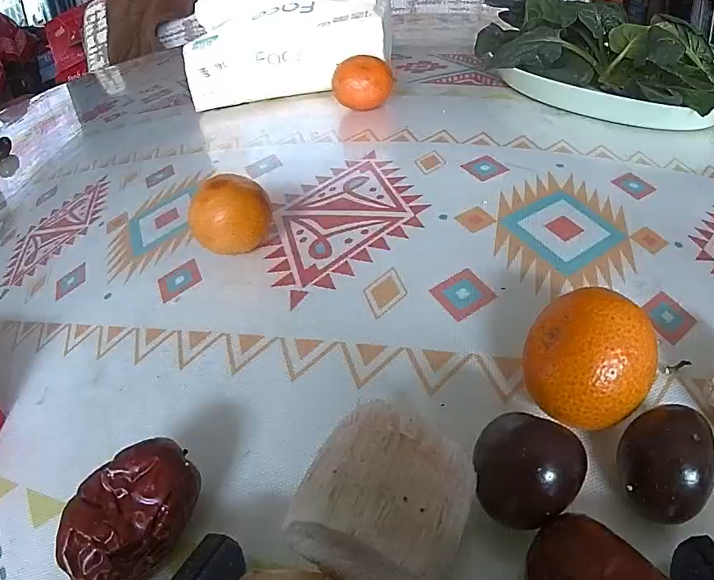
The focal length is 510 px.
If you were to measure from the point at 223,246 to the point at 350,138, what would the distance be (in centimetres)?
11.2

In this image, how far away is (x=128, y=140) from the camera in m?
0.351

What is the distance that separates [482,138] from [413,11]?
0.613m

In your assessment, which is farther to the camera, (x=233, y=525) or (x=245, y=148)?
(x=245, y=148)

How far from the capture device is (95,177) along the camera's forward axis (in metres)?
0.311

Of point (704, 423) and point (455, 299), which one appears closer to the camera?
point (704, 423)

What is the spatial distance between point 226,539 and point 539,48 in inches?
11.64

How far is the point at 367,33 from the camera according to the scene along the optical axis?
0.988 ft

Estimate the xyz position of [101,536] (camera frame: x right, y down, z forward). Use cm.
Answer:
(-6.2, 5.2, 9.6)

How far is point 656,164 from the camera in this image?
0.739 ft

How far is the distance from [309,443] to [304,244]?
3.59 inches

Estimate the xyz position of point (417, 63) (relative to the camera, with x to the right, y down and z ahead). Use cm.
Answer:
(3.9, -18.0, 36.8)

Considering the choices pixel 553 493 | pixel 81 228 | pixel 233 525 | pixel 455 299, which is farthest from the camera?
pixel 81 228

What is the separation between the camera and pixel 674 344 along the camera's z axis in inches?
5.45

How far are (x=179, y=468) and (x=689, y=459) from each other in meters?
0.118

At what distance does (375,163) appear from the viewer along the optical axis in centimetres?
24.5

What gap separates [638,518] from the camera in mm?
100

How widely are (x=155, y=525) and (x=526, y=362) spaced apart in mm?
100

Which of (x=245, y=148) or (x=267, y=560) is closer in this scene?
(x=267, y=560)

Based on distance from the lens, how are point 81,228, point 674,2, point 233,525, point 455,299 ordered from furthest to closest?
point 674,2 > point 81,228 > point 455,299 > point 233,525

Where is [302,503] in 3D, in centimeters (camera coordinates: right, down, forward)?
(-1.1, 3.8, 8.6)

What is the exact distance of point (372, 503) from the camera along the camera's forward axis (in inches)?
3.23

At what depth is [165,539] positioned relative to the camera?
4.14 inches
